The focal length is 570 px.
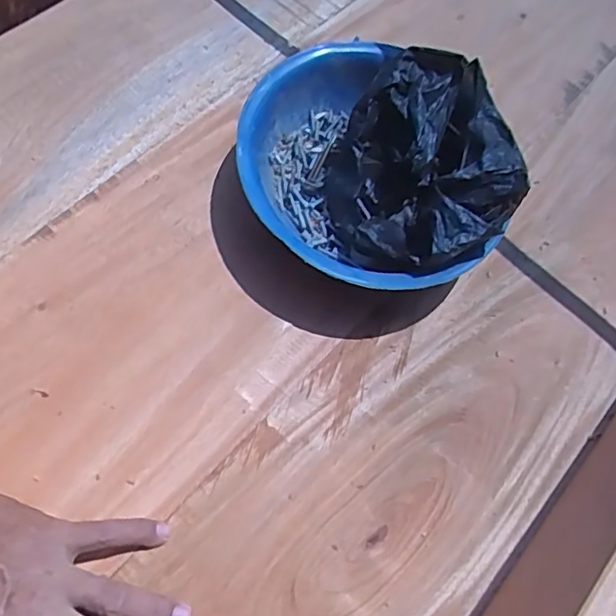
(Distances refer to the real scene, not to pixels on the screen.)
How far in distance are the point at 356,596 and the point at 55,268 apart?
32.8 centimetres

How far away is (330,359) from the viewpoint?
0.446m

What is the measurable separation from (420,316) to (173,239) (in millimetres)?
214

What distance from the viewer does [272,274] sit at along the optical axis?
1.681 feet

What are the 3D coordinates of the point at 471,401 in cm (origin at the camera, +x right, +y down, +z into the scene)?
(12.9, 7.4, 44.7)

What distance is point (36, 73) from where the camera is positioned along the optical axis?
0.524m

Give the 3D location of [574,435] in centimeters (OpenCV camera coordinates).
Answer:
(21.0, 10.0, 44.7)

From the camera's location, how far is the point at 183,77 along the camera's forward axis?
545 millimetres

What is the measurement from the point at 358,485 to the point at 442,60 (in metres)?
0.341

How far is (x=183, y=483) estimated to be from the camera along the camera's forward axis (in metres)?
0.396

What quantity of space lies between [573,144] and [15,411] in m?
0.566

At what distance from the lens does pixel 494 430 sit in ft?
1.440

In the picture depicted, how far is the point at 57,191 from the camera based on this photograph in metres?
0.474

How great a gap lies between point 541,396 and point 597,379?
5.4cm

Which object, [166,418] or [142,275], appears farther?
[142,275]

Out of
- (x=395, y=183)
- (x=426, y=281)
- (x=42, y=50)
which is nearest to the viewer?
(x=426, y=281)

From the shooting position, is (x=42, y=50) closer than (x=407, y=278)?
No

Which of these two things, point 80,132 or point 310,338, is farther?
point 80,132

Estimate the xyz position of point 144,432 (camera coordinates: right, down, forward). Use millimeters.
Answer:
(-117, 89, 406)

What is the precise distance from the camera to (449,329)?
1.543 ft

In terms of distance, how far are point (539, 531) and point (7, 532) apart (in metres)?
0.353

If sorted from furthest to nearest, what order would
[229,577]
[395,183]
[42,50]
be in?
1. [42,50]
2. [395,183]
3. [229,577]

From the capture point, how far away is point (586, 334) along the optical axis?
487 mm
